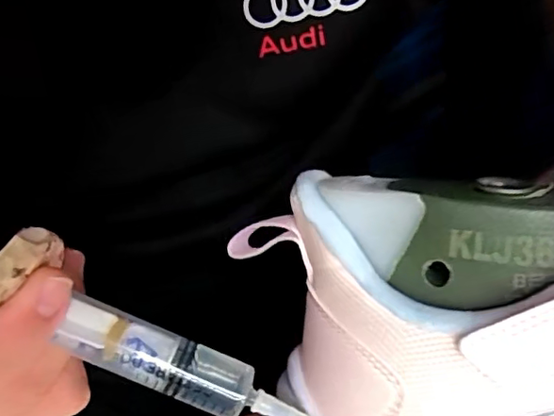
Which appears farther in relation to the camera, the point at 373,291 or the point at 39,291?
the point at 373,291

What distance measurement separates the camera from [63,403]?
0.588 ft

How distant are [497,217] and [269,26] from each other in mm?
154

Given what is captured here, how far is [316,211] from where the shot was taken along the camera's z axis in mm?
173

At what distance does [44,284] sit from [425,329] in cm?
10.1

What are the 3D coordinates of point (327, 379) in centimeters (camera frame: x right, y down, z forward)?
(1.5, 5.2, 17.3)

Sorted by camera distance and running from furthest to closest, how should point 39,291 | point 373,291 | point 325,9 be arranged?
point 325,9
point 373,291
point 39,291

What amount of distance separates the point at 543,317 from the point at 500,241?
0.023 meters

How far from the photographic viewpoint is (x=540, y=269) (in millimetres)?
154

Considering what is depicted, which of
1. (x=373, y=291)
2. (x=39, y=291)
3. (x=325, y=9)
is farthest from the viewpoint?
(x=325, y=9)

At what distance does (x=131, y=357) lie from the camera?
15.8 centimetres

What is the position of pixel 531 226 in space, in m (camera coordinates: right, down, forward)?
(0.068, 0.005, 0.154)

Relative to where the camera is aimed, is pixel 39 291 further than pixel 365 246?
No

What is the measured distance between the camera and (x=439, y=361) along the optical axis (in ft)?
0.502

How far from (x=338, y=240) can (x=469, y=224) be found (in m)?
0.037

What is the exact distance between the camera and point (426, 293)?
0.166 meters

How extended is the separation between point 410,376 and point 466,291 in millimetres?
29

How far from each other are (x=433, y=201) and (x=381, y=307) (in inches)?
1.31

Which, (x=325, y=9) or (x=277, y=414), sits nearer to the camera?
(x=277, y=414)

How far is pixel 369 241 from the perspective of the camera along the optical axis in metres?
0.170

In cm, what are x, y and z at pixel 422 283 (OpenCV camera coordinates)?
(4.2, 2.2, 16.6)

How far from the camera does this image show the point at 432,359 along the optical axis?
154 millimetres

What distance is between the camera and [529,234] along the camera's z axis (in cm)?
15.4
